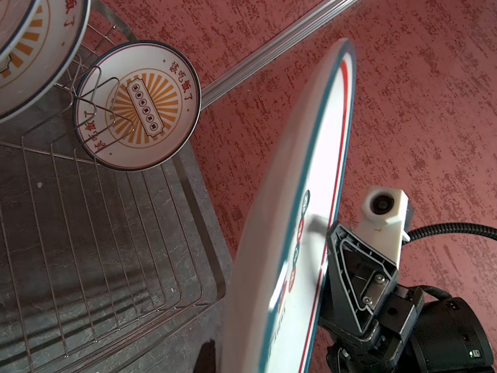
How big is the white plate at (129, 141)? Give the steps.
Physical size ≈ 17.8 cm
Edges: (96, 159), (180, 52)
Size in pixels = √((180 − 96)² + (159 − 52)²) = 136 px
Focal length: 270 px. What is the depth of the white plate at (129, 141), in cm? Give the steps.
Distance from the camera = focal length × physical size ÷ size in pixels = 270 × 17.8 ÷ 136 = 35.3 cm
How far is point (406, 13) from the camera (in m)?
0.623
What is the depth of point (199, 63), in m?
0.692
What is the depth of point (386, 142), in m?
0.627
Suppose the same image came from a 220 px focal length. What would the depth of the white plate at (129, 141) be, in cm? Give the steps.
Distance from the camera = focal length × physical size ÷ size in pixels = 220 × 17.8 ÷ 136 = 28.8 cm
